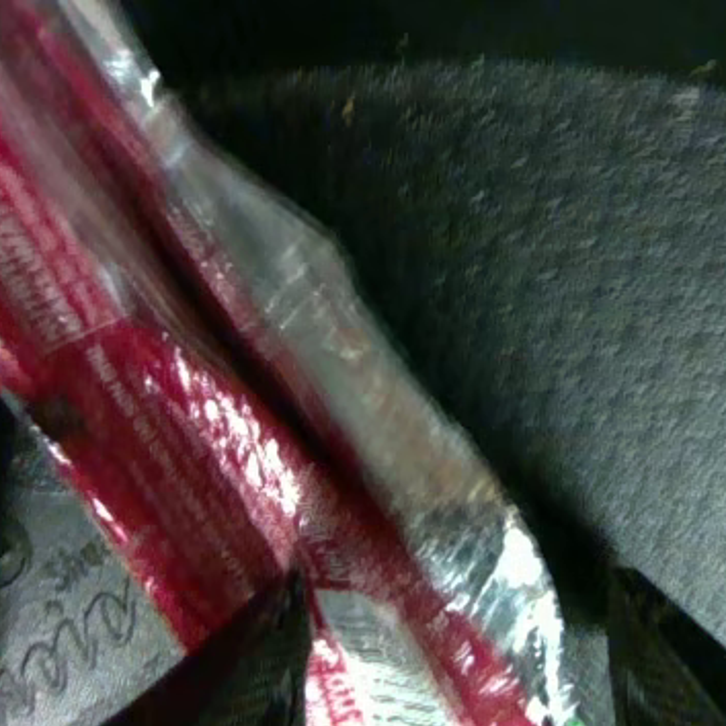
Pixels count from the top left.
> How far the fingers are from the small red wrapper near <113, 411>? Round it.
approximately 6 centimetres
